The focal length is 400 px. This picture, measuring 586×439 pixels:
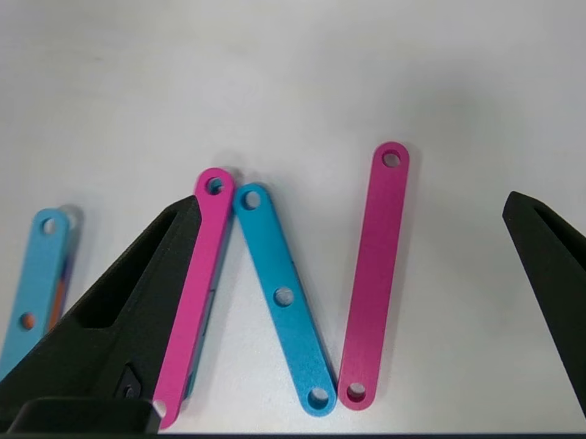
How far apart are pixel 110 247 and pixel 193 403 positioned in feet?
0.308

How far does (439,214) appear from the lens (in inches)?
7.51

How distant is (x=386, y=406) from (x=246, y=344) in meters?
0.075

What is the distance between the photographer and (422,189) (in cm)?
19.4

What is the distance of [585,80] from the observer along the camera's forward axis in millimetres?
184

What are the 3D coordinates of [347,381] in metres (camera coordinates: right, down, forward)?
(0.025, 0.076, 0.183)

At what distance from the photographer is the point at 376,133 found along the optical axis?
0.201m

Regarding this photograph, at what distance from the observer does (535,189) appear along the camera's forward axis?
18.3 centimetres

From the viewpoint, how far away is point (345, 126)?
205mm

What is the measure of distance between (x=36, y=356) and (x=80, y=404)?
1.7cm

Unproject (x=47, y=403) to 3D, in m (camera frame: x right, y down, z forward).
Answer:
(-0.038, 0.029, 0.065)

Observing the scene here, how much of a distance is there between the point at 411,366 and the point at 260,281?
8.3cm

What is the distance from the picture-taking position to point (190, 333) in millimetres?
198

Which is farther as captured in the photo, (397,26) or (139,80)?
(139,80)

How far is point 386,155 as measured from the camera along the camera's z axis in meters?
0.197

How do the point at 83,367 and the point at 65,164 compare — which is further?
the point at 65,164

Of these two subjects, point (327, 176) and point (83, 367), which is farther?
point (327, 176)

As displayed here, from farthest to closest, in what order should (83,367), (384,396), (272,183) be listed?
1. (272,183)
2. (384,396)
3. (83,367)

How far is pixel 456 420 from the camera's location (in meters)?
0.178

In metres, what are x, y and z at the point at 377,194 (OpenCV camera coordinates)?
(0.041, -0.012, 0.190)

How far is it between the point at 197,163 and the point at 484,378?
0.590ft

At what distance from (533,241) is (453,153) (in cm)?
9.7

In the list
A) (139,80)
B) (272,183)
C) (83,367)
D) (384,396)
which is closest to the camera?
(83,367)
